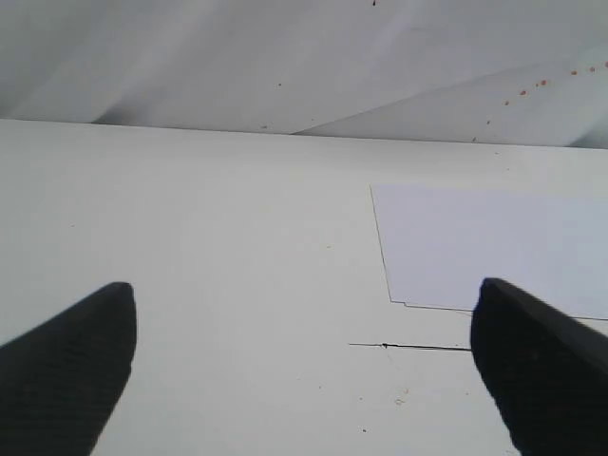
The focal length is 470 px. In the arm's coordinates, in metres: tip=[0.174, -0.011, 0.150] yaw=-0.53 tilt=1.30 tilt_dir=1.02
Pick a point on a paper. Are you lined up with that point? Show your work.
Paper: pixel (494, 242)
Where the gripper would land if lowered vertically: below the image
Offset right in the image ≈ 0.216 m
Offset up in the image ≈ 0.297 m
Image right, in the arm's axes = (cos(yaw), sin(yaw)) = (cos(-0.53), sin(-0.53)) = (0.863, -0.506)
Image up, in the arm's axes = (-sin(yaw), cos(yaw)) = (0.506, 0.863)
Move = offset right · image right + offset up · image up = 0.216 · (0.863, -0.506) + 0.297 · (0.506, 0.863) = (0.337, 0.147) m
New position = tip + move = (0.174, -0.011) + (0.337, 0.147) = (0.511, 0.136) m
Length of the move = √(0.337² + 0.147²) = 0.368 m
Lined up (within 0.02 m)? 0.368 ≥ 0.02, so no
